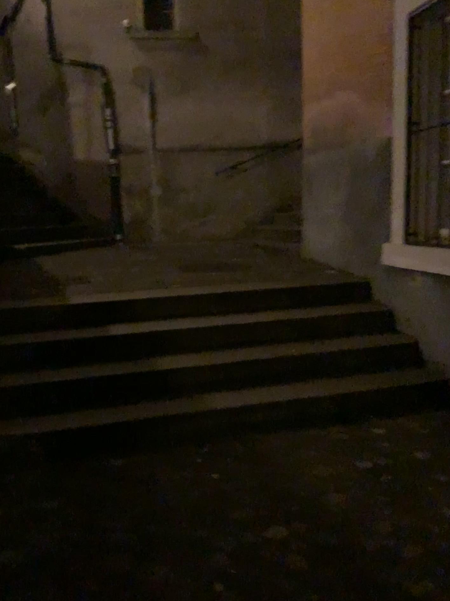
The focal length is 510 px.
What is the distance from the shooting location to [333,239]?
14.3 feet

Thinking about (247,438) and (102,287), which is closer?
(247,438)

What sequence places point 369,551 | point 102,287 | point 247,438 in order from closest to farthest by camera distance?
point 369,551 → point 247,438 → point 102,287

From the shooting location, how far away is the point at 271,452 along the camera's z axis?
2528 millimetres

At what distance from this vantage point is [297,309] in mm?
3585

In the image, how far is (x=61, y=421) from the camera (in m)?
2.63

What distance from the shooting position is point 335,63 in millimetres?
4136

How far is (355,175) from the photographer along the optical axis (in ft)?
12.9

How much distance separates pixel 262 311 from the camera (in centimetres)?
356

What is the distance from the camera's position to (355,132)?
392 centimetres

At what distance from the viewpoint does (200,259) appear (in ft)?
16.2

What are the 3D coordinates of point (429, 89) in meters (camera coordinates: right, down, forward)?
(1.31, -1.36, 3.27)

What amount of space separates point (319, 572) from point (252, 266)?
3.15 m

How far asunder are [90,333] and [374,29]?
285cm

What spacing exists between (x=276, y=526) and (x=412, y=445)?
96cm

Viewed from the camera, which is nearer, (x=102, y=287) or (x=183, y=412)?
(x=183, y=412)

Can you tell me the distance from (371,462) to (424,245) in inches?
64.6

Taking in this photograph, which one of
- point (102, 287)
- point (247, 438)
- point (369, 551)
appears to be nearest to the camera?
point (369, 551)

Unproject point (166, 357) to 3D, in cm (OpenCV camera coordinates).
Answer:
(-36, 35, 313)

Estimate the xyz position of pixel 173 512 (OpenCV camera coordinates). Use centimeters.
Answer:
(-21, 85, 206)

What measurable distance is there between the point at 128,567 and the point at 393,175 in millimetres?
2828

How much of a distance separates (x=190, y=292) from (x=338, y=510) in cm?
199
